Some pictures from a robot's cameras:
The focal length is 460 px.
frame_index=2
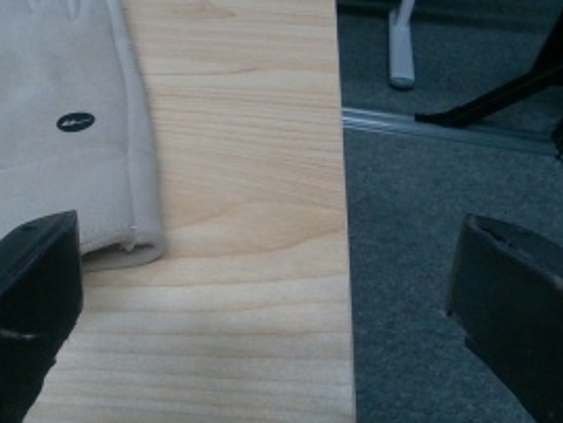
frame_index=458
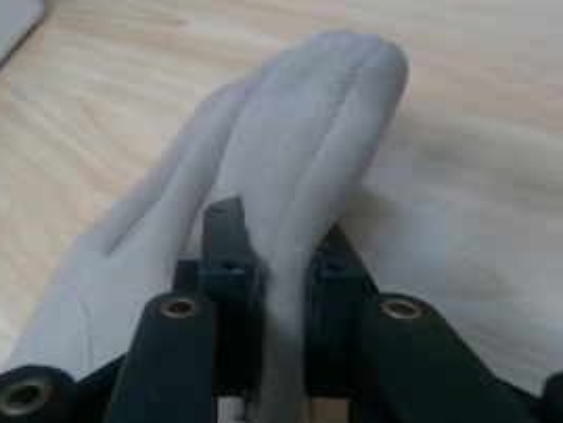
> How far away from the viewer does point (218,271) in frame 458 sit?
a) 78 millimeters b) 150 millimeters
a)
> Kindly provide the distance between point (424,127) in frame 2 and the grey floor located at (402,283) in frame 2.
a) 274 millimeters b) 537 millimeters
b)
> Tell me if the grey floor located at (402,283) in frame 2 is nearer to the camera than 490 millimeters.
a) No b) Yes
a)
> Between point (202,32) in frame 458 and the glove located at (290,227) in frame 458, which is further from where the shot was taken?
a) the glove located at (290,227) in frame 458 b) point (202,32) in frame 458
b)
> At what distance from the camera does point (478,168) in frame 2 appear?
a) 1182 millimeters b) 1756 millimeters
a)
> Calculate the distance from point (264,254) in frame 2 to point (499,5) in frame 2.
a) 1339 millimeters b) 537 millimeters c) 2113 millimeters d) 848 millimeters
c)
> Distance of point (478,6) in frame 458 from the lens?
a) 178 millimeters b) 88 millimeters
a)
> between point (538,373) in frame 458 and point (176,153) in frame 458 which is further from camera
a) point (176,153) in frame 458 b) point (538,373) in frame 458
a)
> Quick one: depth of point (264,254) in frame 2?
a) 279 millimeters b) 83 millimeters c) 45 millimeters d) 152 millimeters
d)
